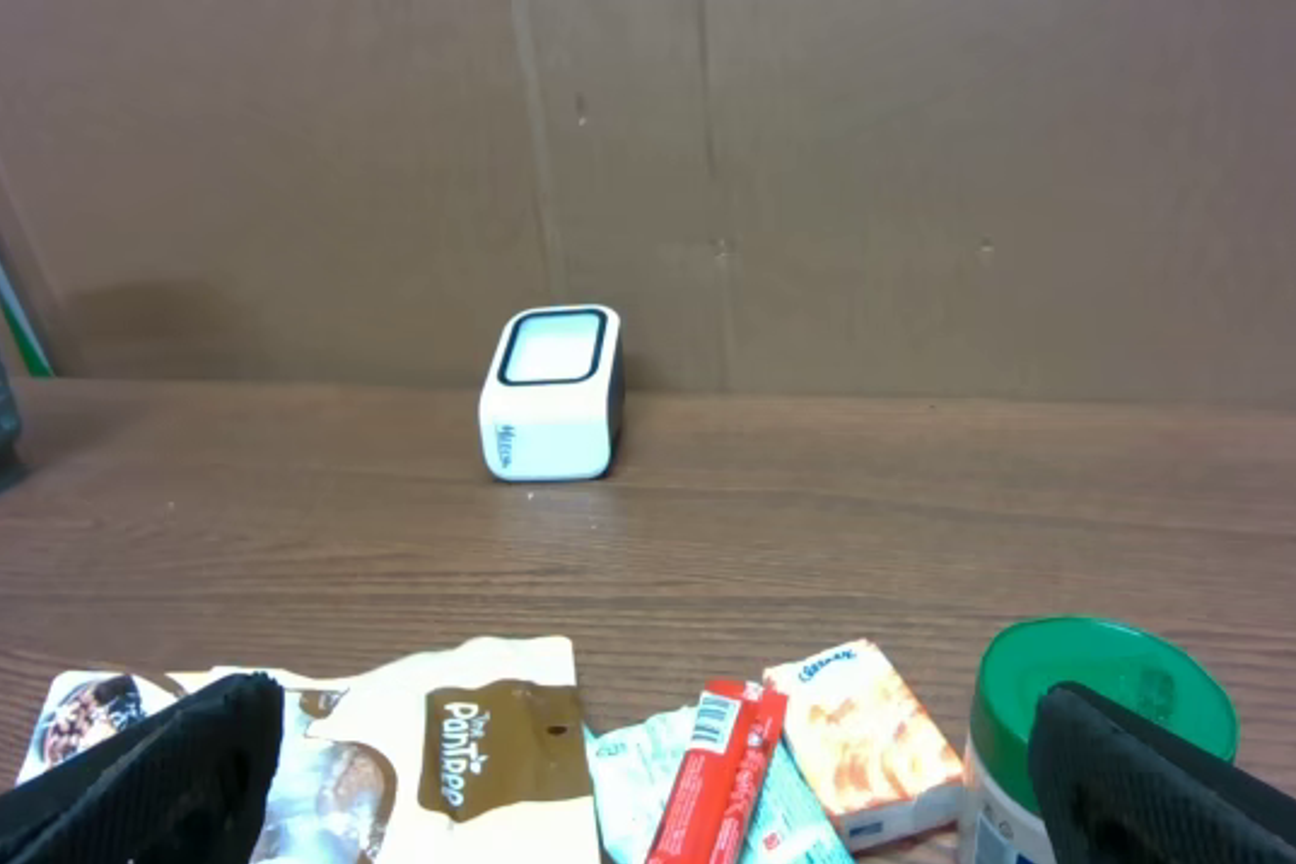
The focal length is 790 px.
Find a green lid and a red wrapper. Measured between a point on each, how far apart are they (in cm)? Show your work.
Green lid: at (1096, 652), depth ≈ 23.1 cm
Red wrapper: at (739, 725), depth ≈ 28.9 cm
Offset in the image plane ≈ 10.9 cm
Depth offset = 28.9 − 23.1 = 5.8 cm
Distance = √(offset in the image plane² + depth offset²) = √(10.9² + 5.8²) = 12.3 cm
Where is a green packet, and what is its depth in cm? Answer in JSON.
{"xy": [631, 756], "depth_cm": 29.5}
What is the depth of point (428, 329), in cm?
72.7
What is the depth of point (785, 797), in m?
0.267
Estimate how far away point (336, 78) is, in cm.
64.7
